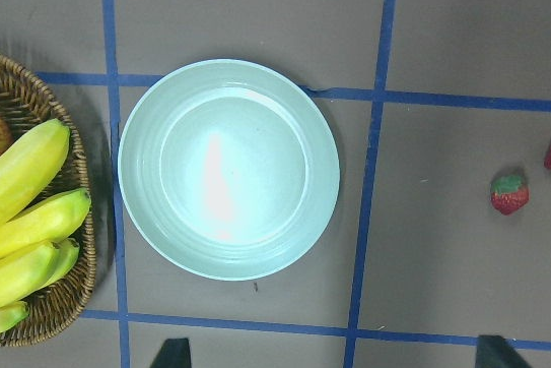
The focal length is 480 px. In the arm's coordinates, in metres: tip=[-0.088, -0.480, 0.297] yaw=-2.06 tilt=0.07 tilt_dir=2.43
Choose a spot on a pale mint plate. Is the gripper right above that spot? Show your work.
Pale mint plate: pixel (230, 167)
Going straight down, the gripper lands at: (322, 189)
Gap right in the image ≈ -0.084 m
Gap up in the image ≈ 0.020 m
Image right, in the arm's axes = (cos(yaw), sin(yaw)) = (cos(-2.06), sin(-2.06)) = (-0.470, -0.883)
Image up, in the arm's axes = (-sin(yaw), cos(yaw)) = (0.883, -0.470)
Move = gap right × image right + gap up × image up = -0.084 × (-0.470, -0.883) + 0.020 × (0.883, -0.470) = (0.057, 0.065) m
New position = tip + move = (-0.088, -0.480) + (0.057, 0.065) = (-0.031, -0.415) m
Distance to move = √(0.057² + 0.065²) = 0.086 m
Lined up (within 0.02 m)? 0.086 ≥ 0.02, so no
